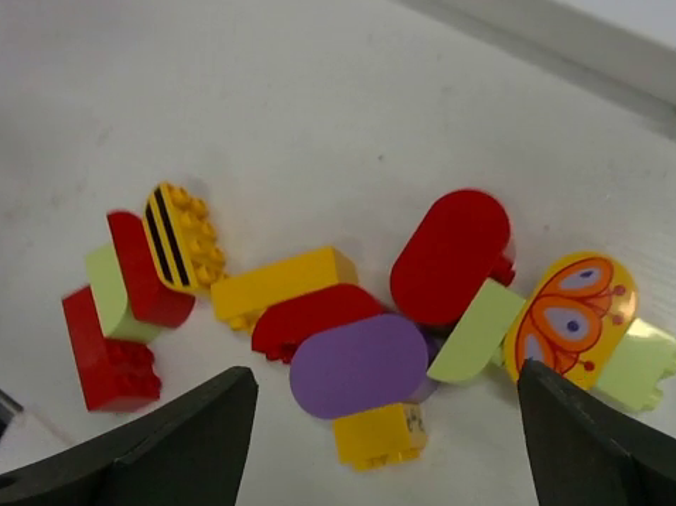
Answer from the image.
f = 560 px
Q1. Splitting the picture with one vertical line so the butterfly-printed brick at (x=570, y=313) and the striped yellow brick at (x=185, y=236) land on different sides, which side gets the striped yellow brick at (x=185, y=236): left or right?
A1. Left.

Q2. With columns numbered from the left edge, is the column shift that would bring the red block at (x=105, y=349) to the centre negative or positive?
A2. Positive.

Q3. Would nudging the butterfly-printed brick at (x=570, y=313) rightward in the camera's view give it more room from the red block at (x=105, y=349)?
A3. Yes.

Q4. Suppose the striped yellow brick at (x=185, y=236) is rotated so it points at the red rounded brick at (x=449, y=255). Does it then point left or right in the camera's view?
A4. Right.

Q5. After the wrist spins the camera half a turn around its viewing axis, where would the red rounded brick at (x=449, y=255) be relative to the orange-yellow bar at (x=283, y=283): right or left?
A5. Left.

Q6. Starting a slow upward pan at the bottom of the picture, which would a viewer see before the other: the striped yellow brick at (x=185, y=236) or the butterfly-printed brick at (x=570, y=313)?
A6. The butterfly-printed brick.

